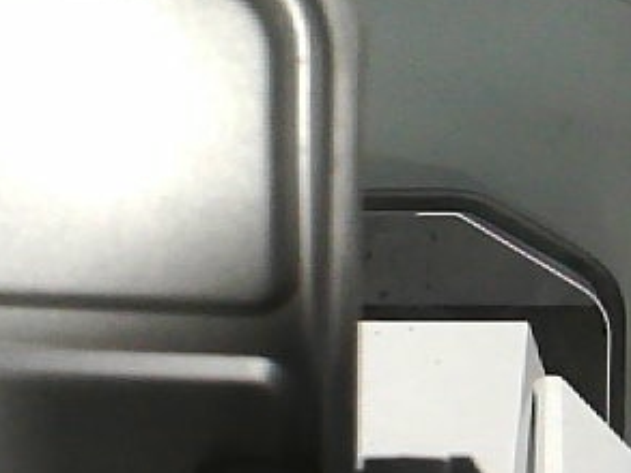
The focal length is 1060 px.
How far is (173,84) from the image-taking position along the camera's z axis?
118 mm

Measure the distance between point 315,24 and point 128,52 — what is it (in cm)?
2.2

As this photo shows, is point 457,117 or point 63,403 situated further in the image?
point 457,117

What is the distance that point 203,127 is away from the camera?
0.118 m

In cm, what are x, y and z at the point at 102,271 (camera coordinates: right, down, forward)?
(-2.5, 0.4, 12.5)

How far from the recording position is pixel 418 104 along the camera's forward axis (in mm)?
925

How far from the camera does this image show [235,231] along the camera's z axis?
12.1 centimetres

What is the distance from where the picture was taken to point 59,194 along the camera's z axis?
0.124 m

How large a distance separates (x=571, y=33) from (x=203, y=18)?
826 millimetres

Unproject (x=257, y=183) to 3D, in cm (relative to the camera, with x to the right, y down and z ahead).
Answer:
(-0.6, -0.6, 11.9)

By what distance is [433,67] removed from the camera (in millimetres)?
922

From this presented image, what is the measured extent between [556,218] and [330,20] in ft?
2.661

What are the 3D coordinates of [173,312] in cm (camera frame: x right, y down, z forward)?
(-1.7, 0.9, 12.5)

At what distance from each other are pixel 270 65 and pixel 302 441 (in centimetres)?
4.2

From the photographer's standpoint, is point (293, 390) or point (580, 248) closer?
point (293, 390)

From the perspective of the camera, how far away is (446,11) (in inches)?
35.84

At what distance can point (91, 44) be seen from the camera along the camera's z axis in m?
0.119

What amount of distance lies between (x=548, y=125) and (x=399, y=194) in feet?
0.493

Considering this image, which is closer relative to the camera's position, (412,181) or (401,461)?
(401,461)

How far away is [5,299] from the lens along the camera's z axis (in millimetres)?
129
